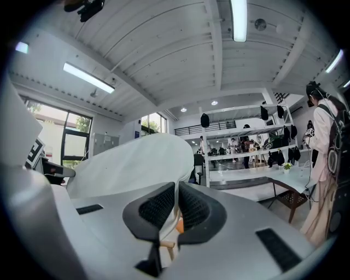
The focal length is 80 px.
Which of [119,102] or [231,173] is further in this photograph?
[119,102]

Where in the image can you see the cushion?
(136, 163)

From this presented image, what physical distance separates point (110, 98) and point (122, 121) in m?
1.329

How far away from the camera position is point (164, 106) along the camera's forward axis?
2608 mm

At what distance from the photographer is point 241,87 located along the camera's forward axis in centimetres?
175.9

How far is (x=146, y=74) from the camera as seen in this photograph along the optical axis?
1604 millimetres

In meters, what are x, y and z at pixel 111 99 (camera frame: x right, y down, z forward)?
(-2.159, -1.317, 2.154)

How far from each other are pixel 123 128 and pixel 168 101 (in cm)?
247.5

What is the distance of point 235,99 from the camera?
4.911 m

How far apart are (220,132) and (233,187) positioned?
145.9cm

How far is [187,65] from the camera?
1445mm

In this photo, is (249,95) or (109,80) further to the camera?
(249,95)

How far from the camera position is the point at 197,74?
5.633 feet

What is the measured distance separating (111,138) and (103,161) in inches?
125.78

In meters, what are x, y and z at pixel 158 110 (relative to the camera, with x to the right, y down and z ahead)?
(-0.652, -0.999, 2.738)

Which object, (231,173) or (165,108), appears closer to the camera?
(231,173)

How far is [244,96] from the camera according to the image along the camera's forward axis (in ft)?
14.963

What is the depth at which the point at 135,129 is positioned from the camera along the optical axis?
13.486ft
